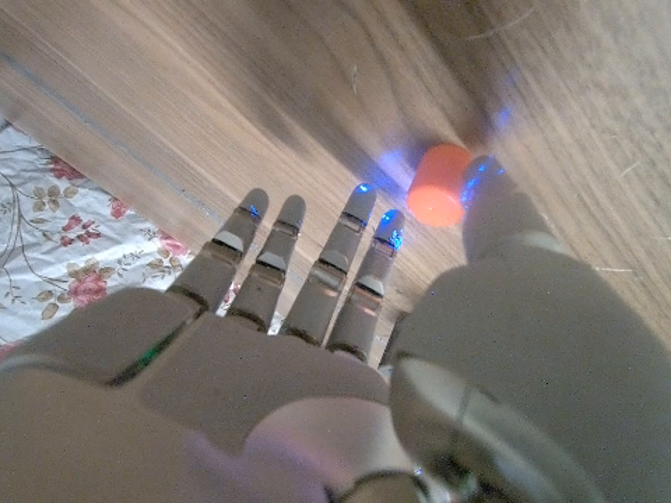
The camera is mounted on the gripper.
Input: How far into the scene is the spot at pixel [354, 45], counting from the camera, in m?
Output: The depth is 0.131 m.
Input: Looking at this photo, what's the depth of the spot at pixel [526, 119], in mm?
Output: The depth is 123 mm.
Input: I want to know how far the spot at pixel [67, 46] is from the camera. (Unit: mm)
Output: 229 mm or so.
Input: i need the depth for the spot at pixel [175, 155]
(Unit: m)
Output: The depth is 0.288 m.
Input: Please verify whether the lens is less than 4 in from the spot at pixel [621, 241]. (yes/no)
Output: no
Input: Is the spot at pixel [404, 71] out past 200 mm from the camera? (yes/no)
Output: no
